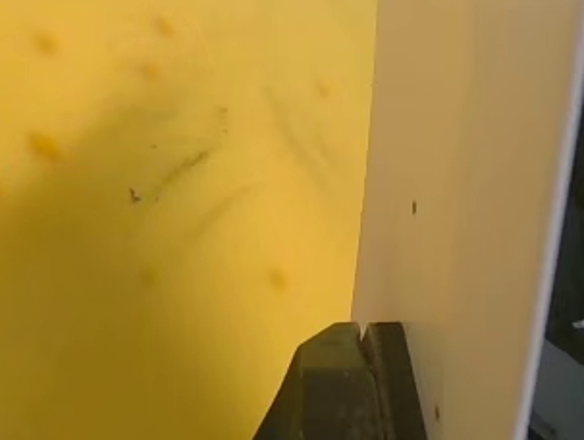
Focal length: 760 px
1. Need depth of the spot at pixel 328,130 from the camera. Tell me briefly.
About 200 millimetres.
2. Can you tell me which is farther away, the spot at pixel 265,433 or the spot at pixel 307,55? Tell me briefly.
The spot at pixel 307,55, by depth.
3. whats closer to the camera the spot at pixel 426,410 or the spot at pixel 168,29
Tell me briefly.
Looks like the spot at pixel 426,410.
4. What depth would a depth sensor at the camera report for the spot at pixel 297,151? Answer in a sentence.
It's 187 millimetres away.
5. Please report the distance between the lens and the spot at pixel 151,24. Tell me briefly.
About 171 millimetres from the camera.
